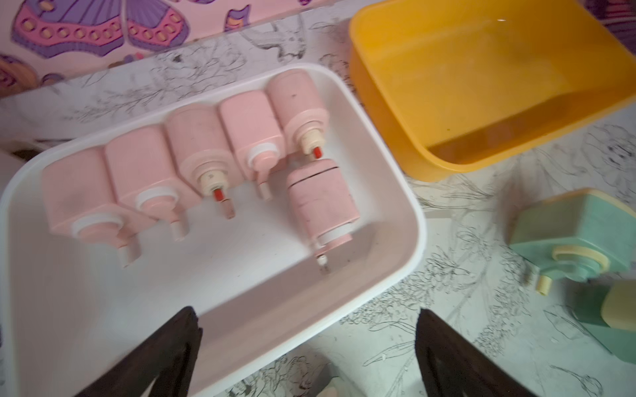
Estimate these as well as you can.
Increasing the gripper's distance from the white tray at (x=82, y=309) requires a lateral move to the right.
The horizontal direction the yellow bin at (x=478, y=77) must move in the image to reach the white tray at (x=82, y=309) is left.
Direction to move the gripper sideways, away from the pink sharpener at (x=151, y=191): right.
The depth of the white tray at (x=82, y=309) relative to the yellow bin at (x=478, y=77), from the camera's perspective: closer.
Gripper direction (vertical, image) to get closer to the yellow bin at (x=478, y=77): up.
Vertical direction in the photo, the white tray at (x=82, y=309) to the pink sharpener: up.
